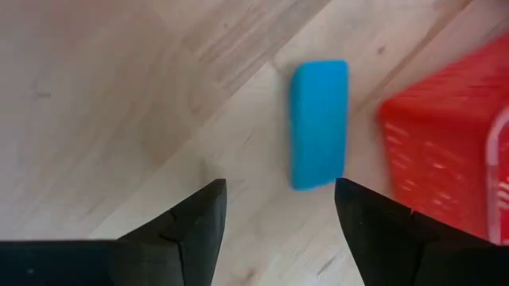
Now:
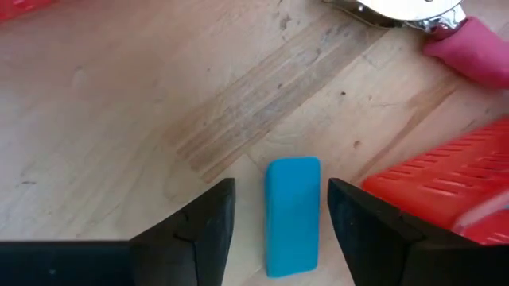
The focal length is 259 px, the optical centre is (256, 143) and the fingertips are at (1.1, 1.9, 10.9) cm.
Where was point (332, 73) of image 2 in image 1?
out of view
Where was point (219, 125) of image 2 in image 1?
[241, 28]
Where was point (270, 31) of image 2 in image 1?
out of view
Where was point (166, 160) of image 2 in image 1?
[188, 68]
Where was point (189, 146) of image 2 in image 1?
[212, 51]
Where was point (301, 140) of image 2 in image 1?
[325, 44]
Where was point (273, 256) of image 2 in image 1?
[297, 165]
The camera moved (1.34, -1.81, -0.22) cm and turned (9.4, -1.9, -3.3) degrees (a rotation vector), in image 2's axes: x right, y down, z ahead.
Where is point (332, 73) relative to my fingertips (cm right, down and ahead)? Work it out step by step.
In image 1: out of view, so can't triangulate
Estimated depth ~ 10.5 cm
Right of the camera = (x - centre x) * depth / focal length = (332 - 256) * 10.5 / 259 = 3.1 cm
Down from the camera = (y - centre y) * depth / focal length = (73 - 143) * 10.5 / 259 = -2.8 cm
Offset = (right, down, depth) - fingertips = (3.1, -2.8, 10.5) - (1.1, 1.9, 10.9) = (2.0, -4.7, -0.4) cm
Is that point where the fingertips would close? no
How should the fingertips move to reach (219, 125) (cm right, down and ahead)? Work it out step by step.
In image 1: (241, 28)
Lens distortion: small
Without the rotation = (241, 28) rotated by (-9.4, 1.9, 3.3) degrees = (255, 75)
Disparity in y = 75 - 125 = -50 px
Pixels from centre = 75 - 143 = -68 px
Depth = (focal length * move down - pixels from centre * move ahead) / disparity = (259 * (-1.81) - (-68) * (-0.22)) / (-50) = (-468.79 - 14.96) / (-50) = -483.75 / (-50) = 9.7 cm
Right of the camera = (x - centre x) * depth / focal length = (219 - 256) * 9.7 / 259 = -1.4 cm
Down from the camera = (y - centre y) * depth / focal length = (125 - 143) * 9.7 / 259 = -0.7 cm
Offset = (right, down, depth) - fingertips = (-1.4, -0.7, 9.7) - (1.1, 1.9, 10.9) = (-2.5, -2.6, -1.2) cm
Is that point where the fingertips would close? no
